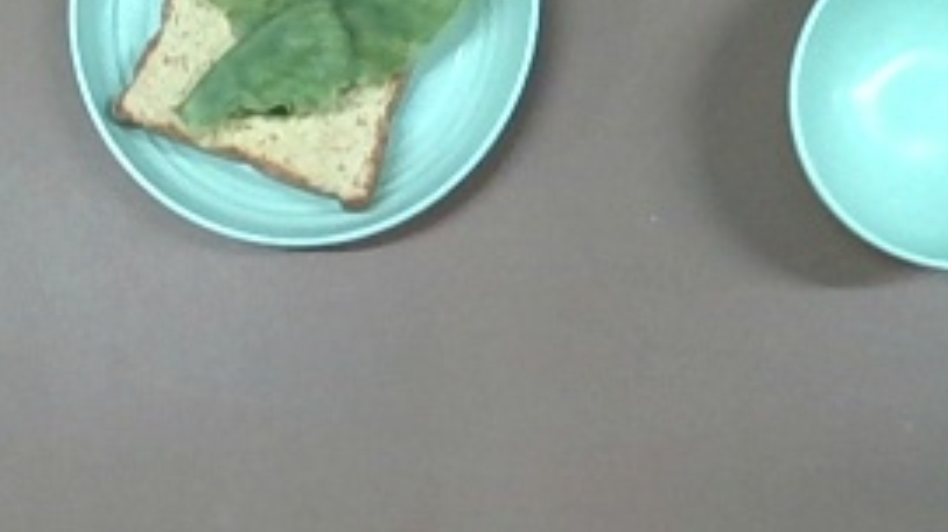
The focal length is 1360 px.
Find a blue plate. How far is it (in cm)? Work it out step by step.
Location: (467, 82)
Endpoints: (71, 7), (536, 7)
Span in pixels = 536 - 71 = 465 px
True span: about 19.8 cm
Distance = focal length * true span / span in pixels = 1360 * 19.8 / 465 = 57.9 cm
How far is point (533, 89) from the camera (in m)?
0.578
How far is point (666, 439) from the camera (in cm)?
58.1
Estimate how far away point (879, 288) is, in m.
0.566
